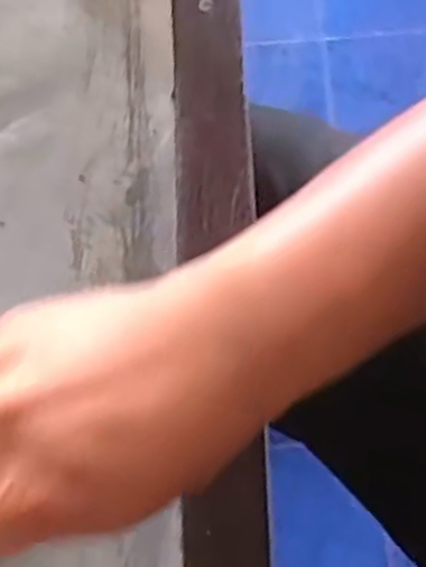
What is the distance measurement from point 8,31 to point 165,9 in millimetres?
86

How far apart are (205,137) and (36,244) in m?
0.10

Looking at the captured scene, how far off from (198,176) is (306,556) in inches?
30.93

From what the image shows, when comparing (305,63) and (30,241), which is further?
(305,63)

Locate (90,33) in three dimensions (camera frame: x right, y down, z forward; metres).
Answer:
(-0.066, -0.134, 0.424)

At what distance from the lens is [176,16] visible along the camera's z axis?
1.382 ft

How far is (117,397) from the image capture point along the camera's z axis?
0.891 ft

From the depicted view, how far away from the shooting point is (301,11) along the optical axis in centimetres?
124.6

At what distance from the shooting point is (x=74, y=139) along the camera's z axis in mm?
411

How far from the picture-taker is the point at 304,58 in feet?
4.10

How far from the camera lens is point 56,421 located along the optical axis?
0.861 ft

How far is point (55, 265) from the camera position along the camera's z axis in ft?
1.28

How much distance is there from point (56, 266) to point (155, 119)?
90mm

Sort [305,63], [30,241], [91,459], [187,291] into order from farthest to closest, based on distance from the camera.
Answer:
1. [305,63]
2. [30,241]
3. [187,291]
4. [91,459]

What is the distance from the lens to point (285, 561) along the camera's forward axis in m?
1.07

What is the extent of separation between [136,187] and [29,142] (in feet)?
0.20

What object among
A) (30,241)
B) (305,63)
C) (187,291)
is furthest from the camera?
(305,63)

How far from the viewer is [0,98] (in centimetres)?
41.8

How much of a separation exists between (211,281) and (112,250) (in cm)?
10.5

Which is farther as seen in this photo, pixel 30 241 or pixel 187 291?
pixel 30 241

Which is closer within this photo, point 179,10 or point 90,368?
point 90,368

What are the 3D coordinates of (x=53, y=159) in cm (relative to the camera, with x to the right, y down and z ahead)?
(-8.1, -6.3, 40.9)

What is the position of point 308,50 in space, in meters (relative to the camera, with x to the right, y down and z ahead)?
(0.147, -0.359, 1.246)
